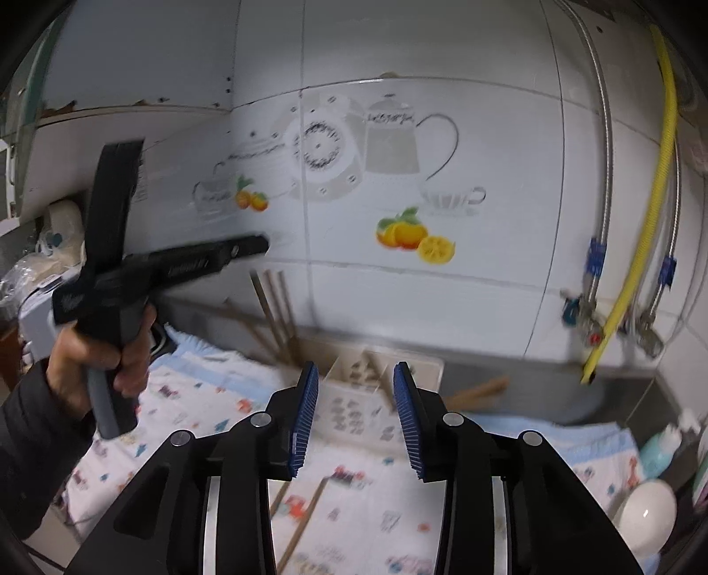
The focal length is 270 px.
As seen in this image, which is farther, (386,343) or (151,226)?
(151,226)

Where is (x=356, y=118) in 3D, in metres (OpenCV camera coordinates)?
(0.004, -0.221, 0.278)

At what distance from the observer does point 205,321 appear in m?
0.499

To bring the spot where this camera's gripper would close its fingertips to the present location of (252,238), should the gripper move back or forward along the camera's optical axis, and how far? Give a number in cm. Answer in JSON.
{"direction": "forward", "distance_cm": 8.7}

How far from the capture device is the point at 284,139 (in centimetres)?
31.5

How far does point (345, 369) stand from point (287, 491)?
18.7 cm

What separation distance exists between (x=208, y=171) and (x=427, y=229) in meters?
0.360

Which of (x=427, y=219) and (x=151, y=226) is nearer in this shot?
(x=427, y=219)

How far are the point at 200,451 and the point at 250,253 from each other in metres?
0.180

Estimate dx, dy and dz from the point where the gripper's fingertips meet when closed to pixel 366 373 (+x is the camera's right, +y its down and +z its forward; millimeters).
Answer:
(16, 58, 217)

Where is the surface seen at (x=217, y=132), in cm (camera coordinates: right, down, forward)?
(-21.8, -26.9, 33.6)

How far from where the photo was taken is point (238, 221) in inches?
15.59

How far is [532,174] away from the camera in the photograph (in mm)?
240

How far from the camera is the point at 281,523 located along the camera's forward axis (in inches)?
9.43

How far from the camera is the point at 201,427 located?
0.361 m

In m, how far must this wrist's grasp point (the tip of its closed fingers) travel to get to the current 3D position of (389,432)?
0.216

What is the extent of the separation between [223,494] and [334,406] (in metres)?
0.272

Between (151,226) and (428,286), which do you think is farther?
(151,226)

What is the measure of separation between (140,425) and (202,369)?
0.187 m

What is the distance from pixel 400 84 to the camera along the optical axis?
0.242 metres

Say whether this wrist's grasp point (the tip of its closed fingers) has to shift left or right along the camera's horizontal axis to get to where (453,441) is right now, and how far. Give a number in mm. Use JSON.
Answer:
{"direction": "right", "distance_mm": 29}

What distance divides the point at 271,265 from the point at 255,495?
1.288ft

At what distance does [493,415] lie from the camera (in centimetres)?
36.7

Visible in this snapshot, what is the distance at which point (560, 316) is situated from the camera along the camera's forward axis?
29.6 centimetres

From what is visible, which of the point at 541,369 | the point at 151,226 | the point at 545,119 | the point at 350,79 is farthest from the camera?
the point at 151,226

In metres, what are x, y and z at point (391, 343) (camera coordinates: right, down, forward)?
(0.057, 0.063, 0.401)

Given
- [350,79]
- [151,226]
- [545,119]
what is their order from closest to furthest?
[545,119] < [350,79] < [151,226]
